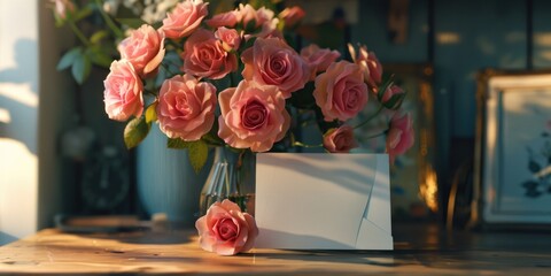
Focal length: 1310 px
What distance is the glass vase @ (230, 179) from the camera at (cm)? 150.7 cm
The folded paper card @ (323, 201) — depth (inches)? 56.5 in
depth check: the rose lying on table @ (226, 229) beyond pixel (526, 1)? No
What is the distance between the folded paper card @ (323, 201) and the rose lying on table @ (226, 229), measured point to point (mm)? 113 mm
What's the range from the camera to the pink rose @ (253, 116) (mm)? 1382 mm
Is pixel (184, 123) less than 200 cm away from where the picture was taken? Yes
